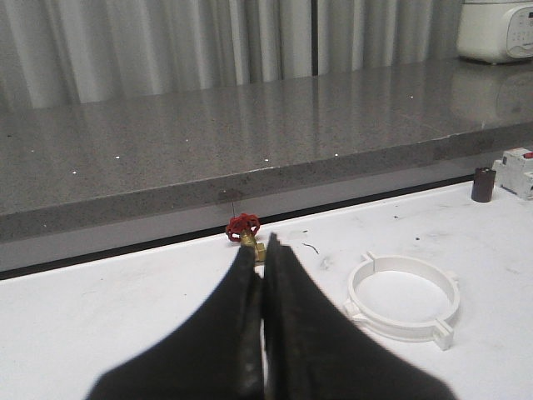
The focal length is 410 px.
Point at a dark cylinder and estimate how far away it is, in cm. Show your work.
Pixel: (484, 177)
Edges: (480, 202), (486, 167)
Size in pixels = √((486 - 480)² + (202 - 167)²) = 36 px
Actual size ≈ 5.8 cm
Distance from the camera = focal length · actual size / size in pixels = 410 · 5.8 / 36 = 66.1 cm
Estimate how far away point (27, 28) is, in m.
1.018
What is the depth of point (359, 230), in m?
0.618
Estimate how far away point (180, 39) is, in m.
1.173
